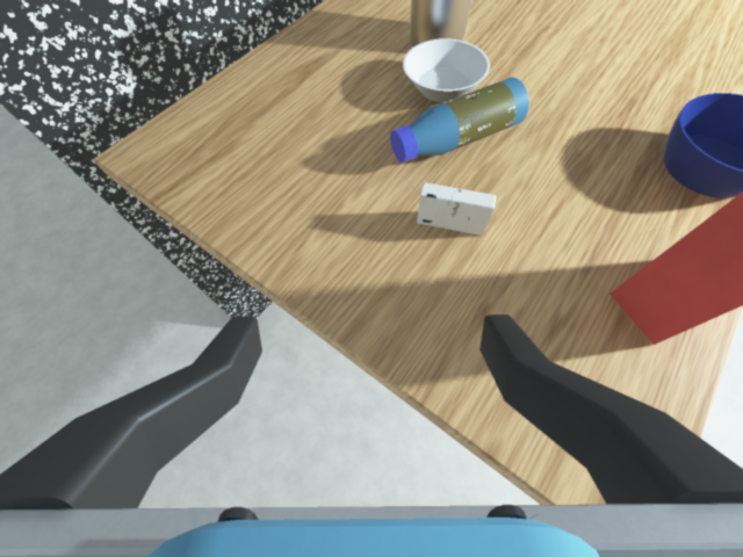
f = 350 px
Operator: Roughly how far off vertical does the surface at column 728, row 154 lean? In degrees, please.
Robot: 90
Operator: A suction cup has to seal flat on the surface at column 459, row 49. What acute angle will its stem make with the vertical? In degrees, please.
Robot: 55
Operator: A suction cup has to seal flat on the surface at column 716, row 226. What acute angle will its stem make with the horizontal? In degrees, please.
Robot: 0
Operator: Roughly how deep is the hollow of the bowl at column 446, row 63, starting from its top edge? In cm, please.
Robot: 2.1
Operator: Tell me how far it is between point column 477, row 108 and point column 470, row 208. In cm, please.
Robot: 10.9
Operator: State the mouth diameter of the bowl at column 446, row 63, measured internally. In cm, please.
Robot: 8.6
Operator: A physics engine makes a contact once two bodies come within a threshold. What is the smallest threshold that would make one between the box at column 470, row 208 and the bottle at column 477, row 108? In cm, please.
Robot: 4.6
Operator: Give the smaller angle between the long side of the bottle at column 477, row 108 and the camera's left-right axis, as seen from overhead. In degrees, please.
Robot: 26
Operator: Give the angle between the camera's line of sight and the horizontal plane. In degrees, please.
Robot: 62
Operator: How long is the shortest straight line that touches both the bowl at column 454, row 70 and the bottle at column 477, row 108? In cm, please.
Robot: 1.1
